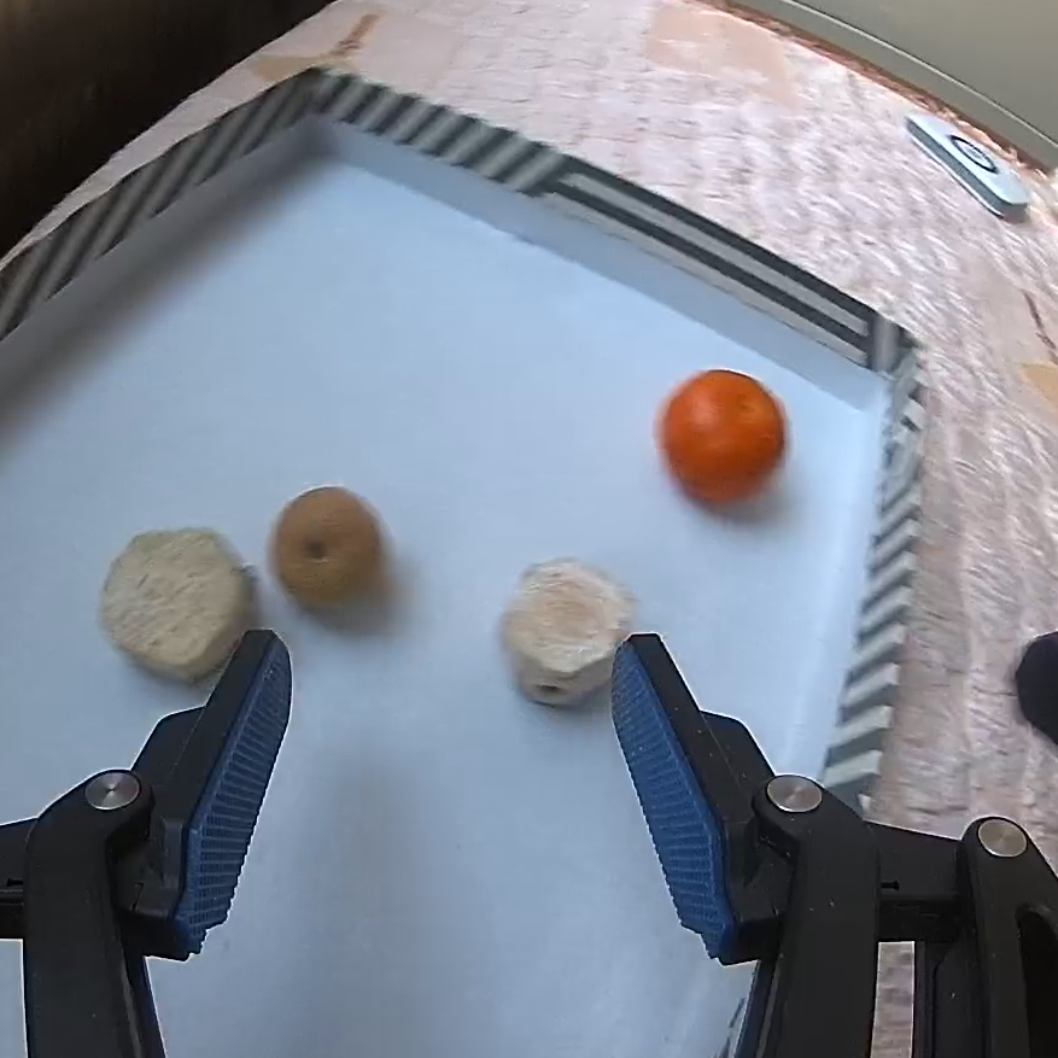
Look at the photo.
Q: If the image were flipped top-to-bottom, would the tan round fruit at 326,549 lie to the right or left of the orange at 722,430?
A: left
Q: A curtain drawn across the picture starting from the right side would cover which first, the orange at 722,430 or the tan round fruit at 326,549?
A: the orange
